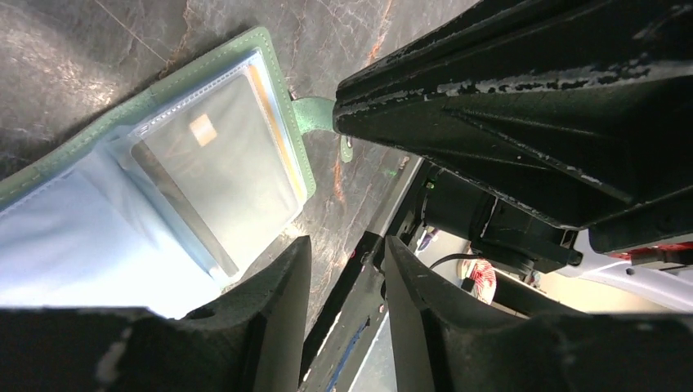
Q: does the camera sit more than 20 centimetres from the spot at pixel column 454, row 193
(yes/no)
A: yes
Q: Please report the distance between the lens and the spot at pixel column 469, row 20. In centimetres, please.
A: 8 centimetres
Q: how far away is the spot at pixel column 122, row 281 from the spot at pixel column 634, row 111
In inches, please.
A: 7 inches
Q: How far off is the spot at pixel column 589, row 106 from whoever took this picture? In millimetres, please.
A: 82 millimetres
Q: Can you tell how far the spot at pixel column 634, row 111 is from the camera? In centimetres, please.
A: 8 centimetres
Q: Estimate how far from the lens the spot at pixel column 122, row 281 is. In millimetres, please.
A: 139 millimetres
